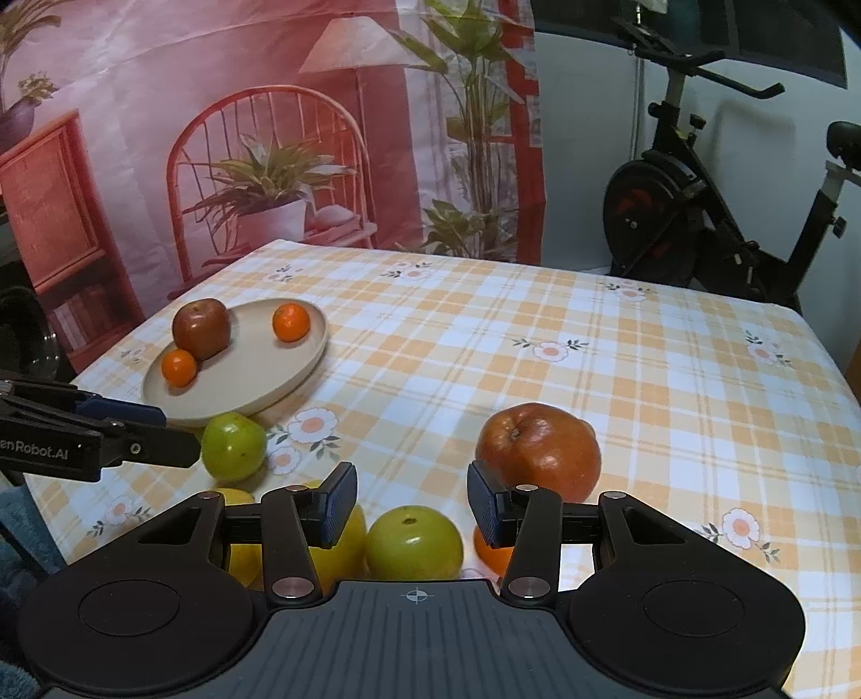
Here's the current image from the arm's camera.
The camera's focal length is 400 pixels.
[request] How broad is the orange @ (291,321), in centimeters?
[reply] The width across the orange @ (291,321) works out to 3.8 cm.
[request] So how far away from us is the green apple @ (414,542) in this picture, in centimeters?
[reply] The distance between the lens and the green apple @ (414,542) is 17.1 cm.
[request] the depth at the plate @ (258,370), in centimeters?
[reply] As far as I can tell, the plate @ (258,370) is 36.3 cm from the camera.
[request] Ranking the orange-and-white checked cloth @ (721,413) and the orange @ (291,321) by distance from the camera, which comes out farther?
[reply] When the orange-and-white checked cloth @ (721,413) and the orange @ (291,321) are compared by camera distance, the farther is the orange.
